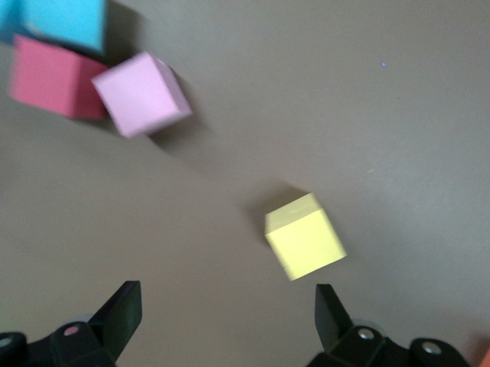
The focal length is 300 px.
Along the gripper frame's vertical axis, how far is the light blue block at (70, 23) from where the gripper points? Reply in plain English. -> Approximately 8.0 inches up.
Is the fingertip distance to the pink block at (51, 76) shorter than 20 inches? True or false? -> True
How far left or right should I steer the arm to line up with the light blue block at (70, 23)? Reply in plain English. -> For the light blue block at (70, 23): 6.0 inches to the left.
left/right distance from the fingertips to the yellow block at (303, 240)
Reply in plain English. -> From here, 2.7 inches to the right.
